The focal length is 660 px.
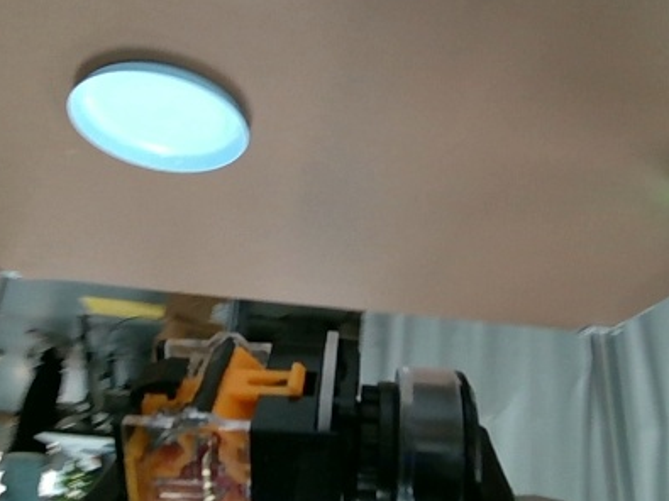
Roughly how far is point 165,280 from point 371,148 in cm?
61.2

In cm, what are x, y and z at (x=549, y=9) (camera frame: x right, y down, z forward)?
(17.9, -20.1, 52.8)

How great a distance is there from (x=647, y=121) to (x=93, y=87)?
0.571m

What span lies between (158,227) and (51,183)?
16.8 centimetres

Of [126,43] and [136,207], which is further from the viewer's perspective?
[136,207]

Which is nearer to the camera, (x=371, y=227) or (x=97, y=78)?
(x=97, y=78)

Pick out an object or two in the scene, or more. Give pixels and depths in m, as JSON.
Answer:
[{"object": "switch", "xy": [212, 459], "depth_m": 0.122}]

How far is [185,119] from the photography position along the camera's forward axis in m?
0.717

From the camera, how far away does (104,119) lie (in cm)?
72.7

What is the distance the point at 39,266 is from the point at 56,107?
56.0 centimetres

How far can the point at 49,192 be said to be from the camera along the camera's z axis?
2.990ft

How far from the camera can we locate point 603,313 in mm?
1225

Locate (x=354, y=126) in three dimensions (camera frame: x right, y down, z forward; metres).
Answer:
(0.022, -0.136, 0.710)

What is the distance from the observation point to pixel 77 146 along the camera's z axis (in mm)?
792

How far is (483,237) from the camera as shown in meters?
0.948

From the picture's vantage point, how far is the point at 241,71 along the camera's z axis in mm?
636

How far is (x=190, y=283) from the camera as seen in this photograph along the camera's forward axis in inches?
48.33

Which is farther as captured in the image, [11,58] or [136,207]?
[136,207]
